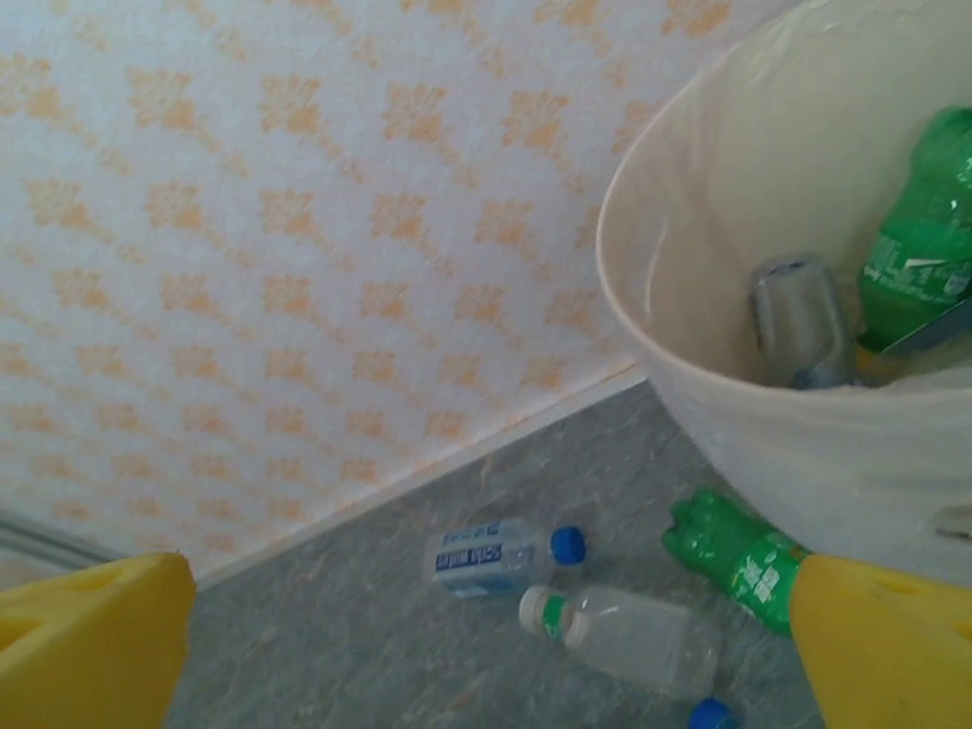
Along the camera's axes (x right, y down, z forward), how many inches is the green bottle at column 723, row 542 from the gripper's fingertips in x, in y, and in z? Make each value positive if it lies on that axis's positive side of the fingertips. 6.6, 3.8, 13.1
